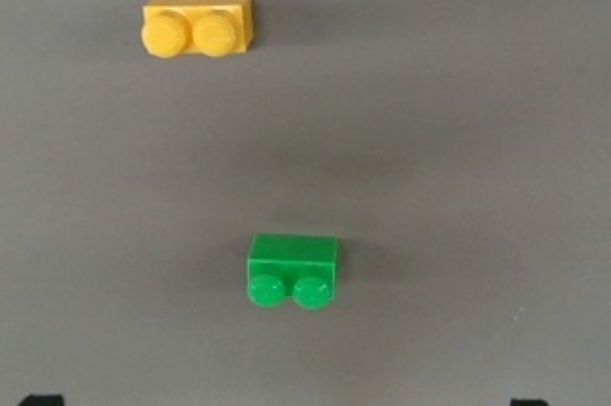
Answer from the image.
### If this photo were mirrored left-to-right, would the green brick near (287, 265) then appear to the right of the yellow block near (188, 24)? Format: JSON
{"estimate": "no"}

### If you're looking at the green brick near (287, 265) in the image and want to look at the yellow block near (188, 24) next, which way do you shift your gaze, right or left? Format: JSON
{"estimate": "left"}

